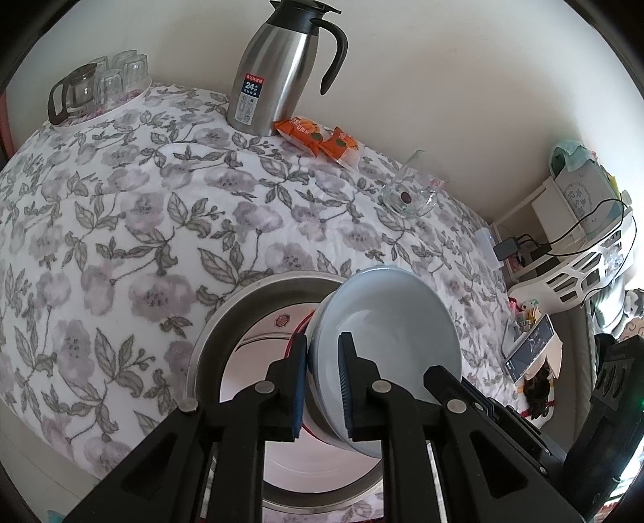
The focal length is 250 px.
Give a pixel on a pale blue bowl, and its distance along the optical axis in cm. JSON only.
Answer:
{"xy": [387, 322], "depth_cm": 16.6}

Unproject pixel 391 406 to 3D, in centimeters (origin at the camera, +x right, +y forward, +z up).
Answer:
(2.2, 6.8, -4.1)

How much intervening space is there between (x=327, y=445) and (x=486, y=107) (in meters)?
0.709

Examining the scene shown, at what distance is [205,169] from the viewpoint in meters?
0.313

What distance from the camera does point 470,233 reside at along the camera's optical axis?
55.4 cm

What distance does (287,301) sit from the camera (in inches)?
8.71

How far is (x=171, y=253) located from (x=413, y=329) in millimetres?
262

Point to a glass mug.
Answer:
[411, 193]

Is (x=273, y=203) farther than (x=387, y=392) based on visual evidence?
Yes

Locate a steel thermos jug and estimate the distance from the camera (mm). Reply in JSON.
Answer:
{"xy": [278, 73], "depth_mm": 290}

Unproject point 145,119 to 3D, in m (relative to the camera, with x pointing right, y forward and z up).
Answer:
(-0.333, 0.308, 0.299)

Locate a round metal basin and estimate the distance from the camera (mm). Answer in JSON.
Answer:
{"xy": [226, 318], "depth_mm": 188}

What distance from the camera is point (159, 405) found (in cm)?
18.0

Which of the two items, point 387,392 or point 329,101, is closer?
point 387,392

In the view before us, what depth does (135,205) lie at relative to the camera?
0.247m

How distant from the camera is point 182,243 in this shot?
10.22 inches

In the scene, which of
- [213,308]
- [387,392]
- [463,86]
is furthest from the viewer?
[463,86]

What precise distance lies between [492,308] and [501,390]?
189 mm

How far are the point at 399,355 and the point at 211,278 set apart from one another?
21.0cm

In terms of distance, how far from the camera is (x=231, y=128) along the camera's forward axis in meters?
0.374

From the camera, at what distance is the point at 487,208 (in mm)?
639
